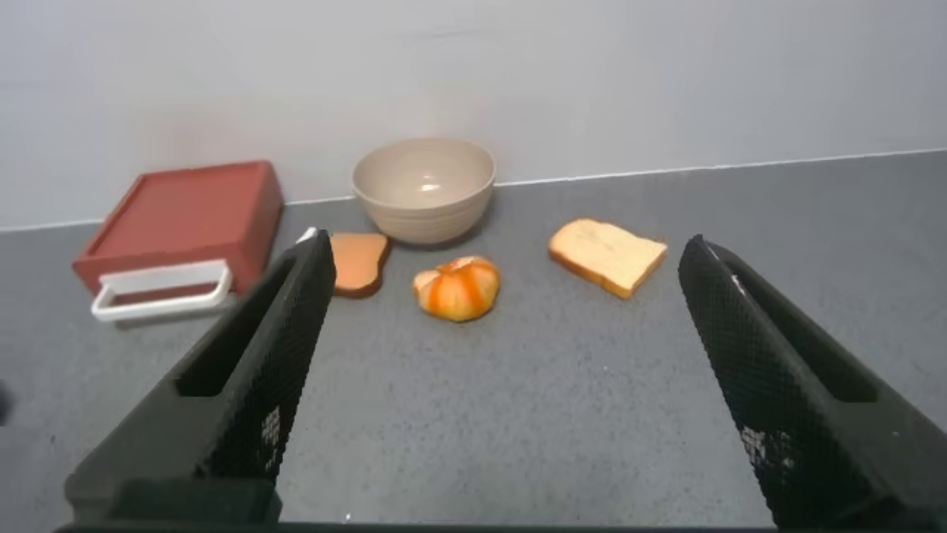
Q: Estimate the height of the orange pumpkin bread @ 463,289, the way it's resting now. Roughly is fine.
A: Approximately 44 mm
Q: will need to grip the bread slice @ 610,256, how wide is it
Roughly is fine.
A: Approximately 133 mm
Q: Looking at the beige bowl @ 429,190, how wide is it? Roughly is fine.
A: Approximately 190 mm
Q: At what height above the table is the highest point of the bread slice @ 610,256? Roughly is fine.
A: Approximately 21 mm
